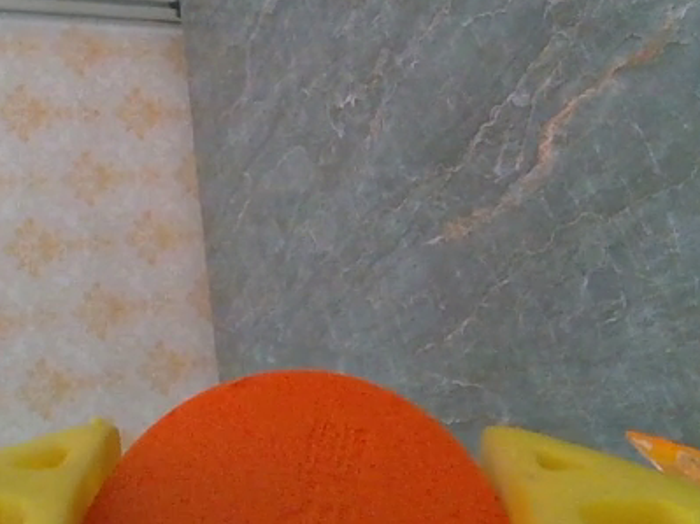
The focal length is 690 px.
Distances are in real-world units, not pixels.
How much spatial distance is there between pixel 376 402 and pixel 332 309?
1.333ft

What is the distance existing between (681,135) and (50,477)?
0.26 m

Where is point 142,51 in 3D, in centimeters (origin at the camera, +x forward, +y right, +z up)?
(75.2, -23.7, 24.0)

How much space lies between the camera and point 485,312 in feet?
1.20

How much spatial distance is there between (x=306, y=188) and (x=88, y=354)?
347 millimetres

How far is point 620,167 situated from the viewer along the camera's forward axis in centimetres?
28.8

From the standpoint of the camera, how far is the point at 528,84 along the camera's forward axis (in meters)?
0.32

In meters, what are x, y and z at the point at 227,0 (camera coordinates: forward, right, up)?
(0.593, -0.111, 0.235)

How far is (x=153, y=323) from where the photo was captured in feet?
2.44

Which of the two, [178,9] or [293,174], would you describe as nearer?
[293,174]

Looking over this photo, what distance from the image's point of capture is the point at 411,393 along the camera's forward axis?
42.7 cm

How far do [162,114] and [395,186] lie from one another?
1.439 feet

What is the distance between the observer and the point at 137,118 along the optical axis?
0.75m

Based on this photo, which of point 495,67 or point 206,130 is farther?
point 206,130

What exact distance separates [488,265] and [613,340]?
0.08 meters

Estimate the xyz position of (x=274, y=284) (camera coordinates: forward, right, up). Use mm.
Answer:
(570, -63, -18)

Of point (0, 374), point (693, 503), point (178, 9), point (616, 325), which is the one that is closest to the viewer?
point (693, 503)

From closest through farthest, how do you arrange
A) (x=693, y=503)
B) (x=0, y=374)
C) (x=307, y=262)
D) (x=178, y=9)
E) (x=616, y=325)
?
(x=693, y=503) < (x=616, y=325) < (x=307, y=262) < (x=0, y=374) < (x=178, y=9)

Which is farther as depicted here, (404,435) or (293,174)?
(293,174)

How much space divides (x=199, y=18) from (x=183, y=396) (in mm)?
404

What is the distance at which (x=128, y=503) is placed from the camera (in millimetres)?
78

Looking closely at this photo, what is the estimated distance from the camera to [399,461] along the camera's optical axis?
83mm

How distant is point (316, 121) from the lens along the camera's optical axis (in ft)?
1.59
